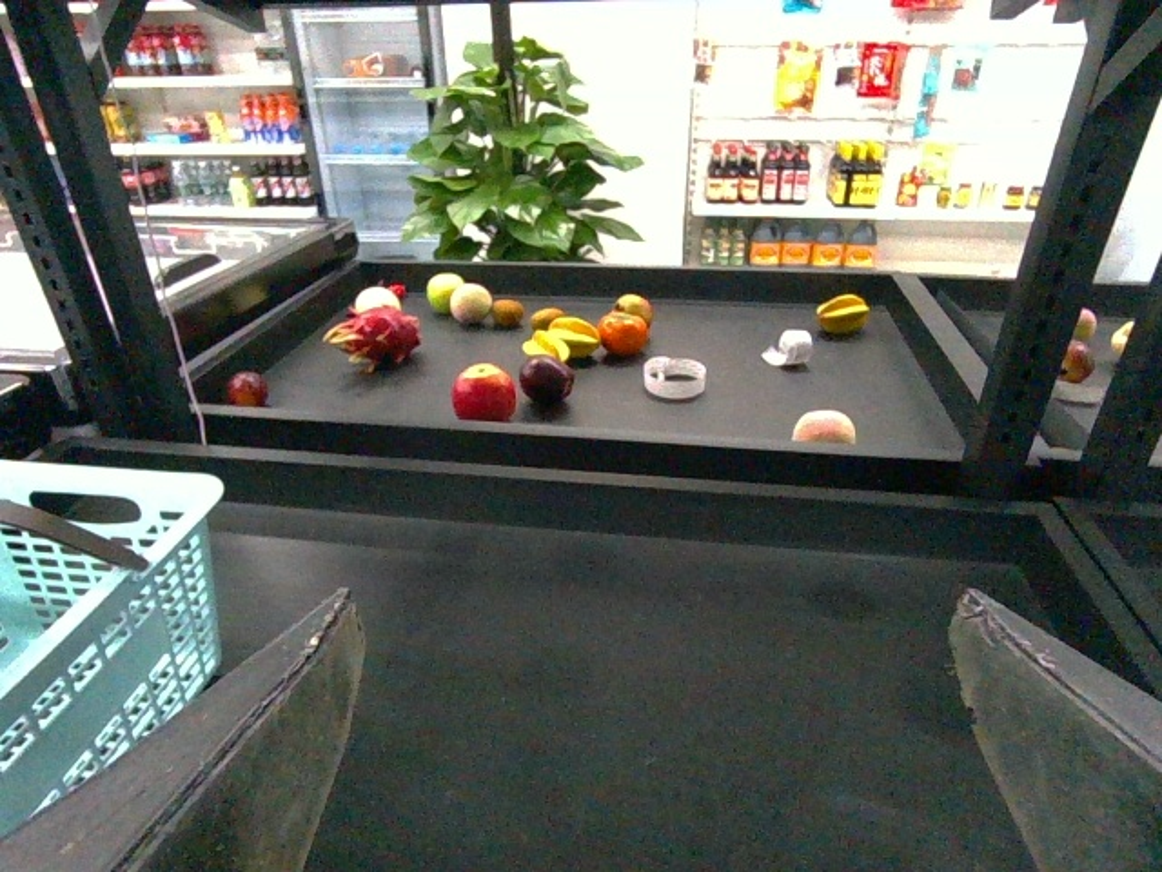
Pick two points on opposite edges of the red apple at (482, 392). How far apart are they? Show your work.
Actual size ≈ 9.1 cm
Edges: (452, 392), (514, 392)
Apparent size = 514 − 452 = 62 px
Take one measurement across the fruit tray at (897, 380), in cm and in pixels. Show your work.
Actual size ≈ 119.1 cm
Edges: (221, 342), (968, 385)
Apparent size = √((968 − 221)² + (385 − 342)²) = 748 px
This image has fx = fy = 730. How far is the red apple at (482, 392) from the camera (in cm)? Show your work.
Depth = focal length × actual size / apparent size = 730 × 9.1 / 62 = 107.1 cm
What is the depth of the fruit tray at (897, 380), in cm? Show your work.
Depth = focal length × actual size / apparent size = 730 × 119.1 / 748 = 116.2 cm
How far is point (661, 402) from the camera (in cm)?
113.8
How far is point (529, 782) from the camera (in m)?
0.56
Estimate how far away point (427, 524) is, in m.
0.86
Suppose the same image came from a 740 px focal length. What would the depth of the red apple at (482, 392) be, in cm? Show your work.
Depth = focal length × actual size / apparent size = 740 × 9.1 / 62 = 108.6 cm
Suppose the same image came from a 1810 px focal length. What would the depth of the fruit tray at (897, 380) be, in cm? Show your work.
Depth = focal length × actual size / apparent size = 1810 × 119.1 / 748 = 288.2 cm
